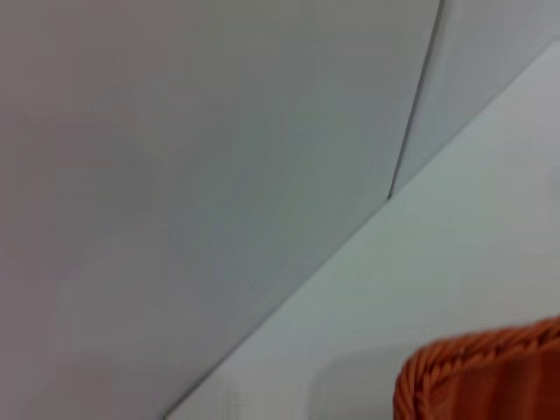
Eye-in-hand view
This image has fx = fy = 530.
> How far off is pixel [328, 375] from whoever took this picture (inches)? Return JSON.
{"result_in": 13.4}
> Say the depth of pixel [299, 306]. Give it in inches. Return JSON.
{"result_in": 14.5}
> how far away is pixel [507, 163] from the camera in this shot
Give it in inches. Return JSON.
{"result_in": 17.7}
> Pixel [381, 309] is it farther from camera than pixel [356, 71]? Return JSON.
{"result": true}
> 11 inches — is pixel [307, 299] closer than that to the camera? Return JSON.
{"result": false}
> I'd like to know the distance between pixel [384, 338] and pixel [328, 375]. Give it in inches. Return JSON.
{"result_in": 1.8}
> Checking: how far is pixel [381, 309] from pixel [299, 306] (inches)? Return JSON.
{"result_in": 2.2}
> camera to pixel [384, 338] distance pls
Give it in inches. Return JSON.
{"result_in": 13.9}
